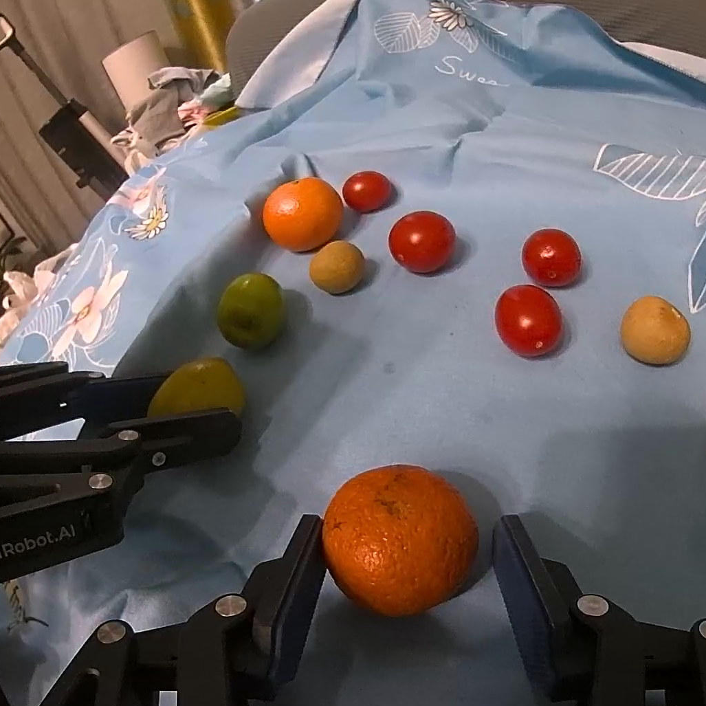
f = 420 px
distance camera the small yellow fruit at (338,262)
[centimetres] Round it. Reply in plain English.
Measured from the camera, the small yellow fruit at (338,262) is 19 cm away.
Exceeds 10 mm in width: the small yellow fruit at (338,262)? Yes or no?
Yes.
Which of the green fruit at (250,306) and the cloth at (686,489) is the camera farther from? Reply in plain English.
Ranking the green fruit at (250,306) and the cloth at (686,489) by depth, the farther comes out as the green fruit.
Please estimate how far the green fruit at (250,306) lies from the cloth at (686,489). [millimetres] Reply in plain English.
Measured point to point, the green fruit at (250,306) and the cloth at (686,489) are 183 mm apart.
